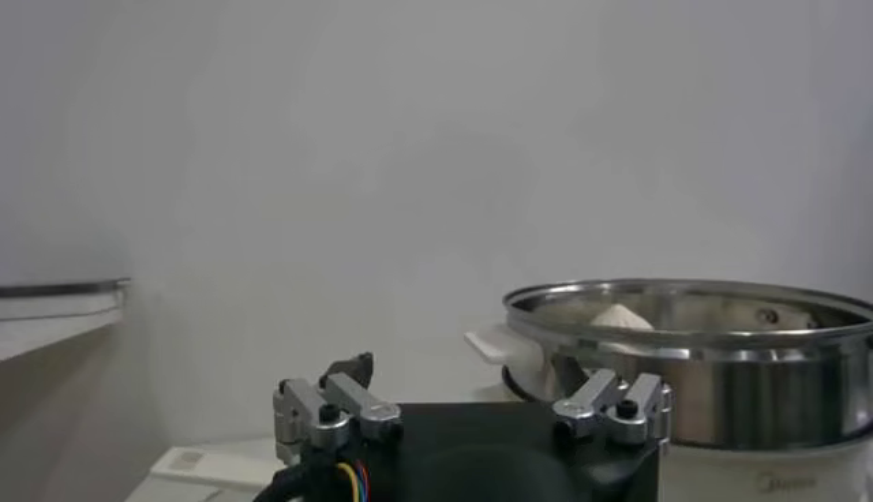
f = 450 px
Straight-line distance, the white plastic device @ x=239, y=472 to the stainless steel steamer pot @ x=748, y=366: 420 mm.
